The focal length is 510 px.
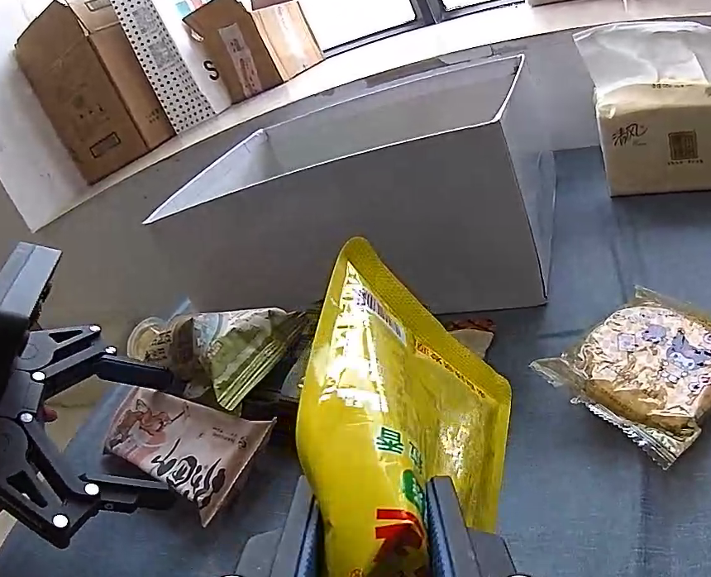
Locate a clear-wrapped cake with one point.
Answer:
(652, 369)

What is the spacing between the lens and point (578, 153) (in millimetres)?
474

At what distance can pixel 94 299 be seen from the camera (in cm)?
95.2

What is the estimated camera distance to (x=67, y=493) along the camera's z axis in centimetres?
21.7

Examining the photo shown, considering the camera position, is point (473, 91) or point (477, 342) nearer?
point (477, 342)

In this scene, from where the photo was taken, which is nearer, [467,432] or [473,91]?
[467,432]

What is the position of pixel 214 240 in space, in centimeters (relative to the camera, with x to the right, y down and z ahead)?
(-10.3, -3.7, 36.5)

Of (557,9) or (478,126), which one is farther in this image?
(557,9)

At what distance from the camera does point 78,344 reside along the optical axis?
0.315m

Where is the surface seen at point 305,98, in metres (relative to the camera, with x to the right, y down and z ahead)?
(-0.058, -0.223, 0.565)

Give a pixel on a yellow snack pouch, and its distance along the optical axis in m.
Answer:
(392,411), 0.110 m

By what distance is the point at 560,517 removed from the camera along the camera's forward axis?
0.601 feet

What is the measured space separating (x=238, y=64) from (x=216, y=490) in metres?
0.860

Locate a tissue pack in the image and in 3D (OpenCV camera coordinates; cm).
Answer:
[677,130], at (24.0, -13.0, 31.8)

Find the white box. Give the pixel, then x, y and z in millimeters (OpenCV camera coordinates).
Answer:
[379, 179], at (14, -63, 289)

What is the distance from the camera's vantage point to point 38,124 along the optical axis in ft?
3.002

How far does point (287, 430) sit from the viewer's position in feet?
0.950

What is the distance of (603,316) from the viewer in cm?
27.2

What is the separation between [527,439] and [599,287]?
0.124 m

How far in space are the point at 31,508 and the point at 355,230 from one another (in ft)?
0.804

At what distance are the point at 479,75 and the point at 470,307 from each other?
0.748ft
